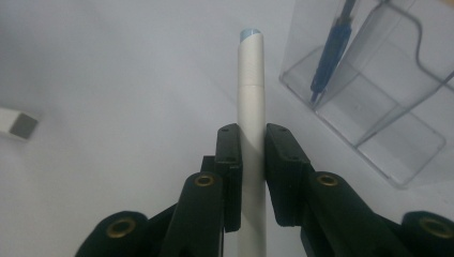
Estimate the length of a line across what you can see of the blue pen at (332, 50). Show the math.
Real size ≈ 1.1 cm
Endpoints: (323, 48), (342, 54)
Size in the image = √((342 − 323)² + (54 − 48)²) = 20 px
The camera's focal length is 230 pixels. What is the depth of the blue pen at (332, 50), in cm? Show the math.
Depth = focal length × real size / size in the image = 230 × 1.1 / 20 = 12.7 cm
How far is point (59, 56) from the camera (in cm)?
22.3
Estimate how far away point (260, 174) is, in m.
0.089
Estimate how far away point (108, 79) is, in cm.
21.0
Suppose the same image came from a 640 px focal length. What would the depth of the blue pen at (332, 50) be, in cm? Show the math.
Depth = focal length × real size / size in the image = 640 × 1.1 / 20 = 35.2 cm
